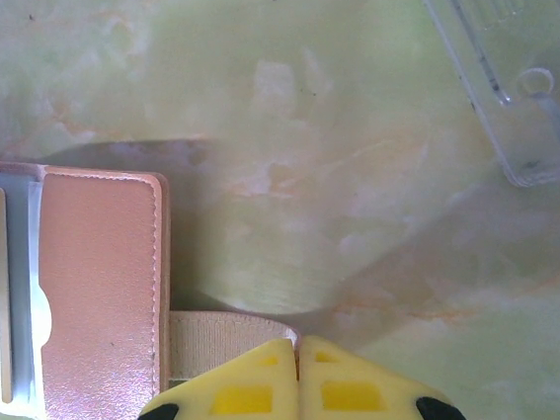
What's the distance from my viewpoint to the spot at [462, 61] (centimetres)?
8.5 cm

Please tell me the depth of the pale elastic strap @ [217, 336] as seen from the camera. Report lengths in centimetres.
11.7 cm

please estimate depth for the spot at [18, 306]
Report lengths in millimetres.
143 mm

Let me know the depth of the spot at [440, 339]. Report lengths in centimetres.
9.1 cm

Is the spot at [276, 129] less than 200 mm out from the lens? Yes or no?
yes

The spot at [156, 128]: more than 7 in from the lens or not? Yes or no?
no

